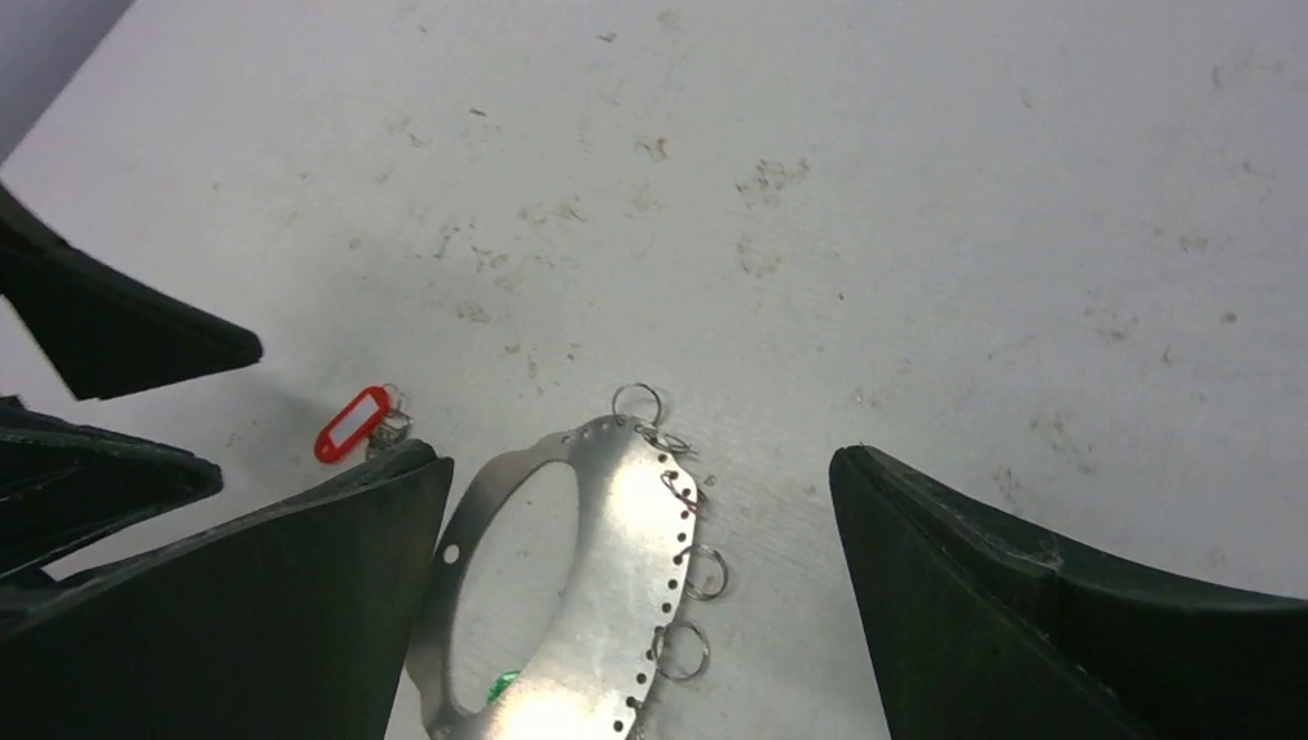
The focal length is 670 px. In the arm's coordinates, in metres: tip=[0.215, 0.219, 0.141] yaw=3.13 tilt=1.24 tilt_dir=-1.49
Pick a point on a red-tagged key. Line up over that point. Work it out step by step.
Red-tagged key: at (361, 415)
Going straight down, the gripper lands at: (729, 529)
Error right in the picture ≈ -0.192 m
Error up in the picture ≈ 0.064 m
Picture right, in the arm's axes = (cos(yaw), sin(yaw)) = (cos(3.13), sin(3.13)) = (-1.000, 0.012)
Picture up, in the arm's axes = (-sin(yaw), cos(yaw)) = (-0.012, -1.000)
Move = error right × picture right + error up × picture up = -0.192 × (-1.000, 0.012) + 0.064 × (-0.012, -1.000) = (0.191, -0.066) m
Target = tip + move = (0.215, 0.219) + (0.191, -0.066) = (0.406, 0.153) m
Distance to move = √(0.191² + (-0.066)²) = 0.202 m
Lined up before the move (within 0.02 m)? 0.202 ≥ 0.02, so no
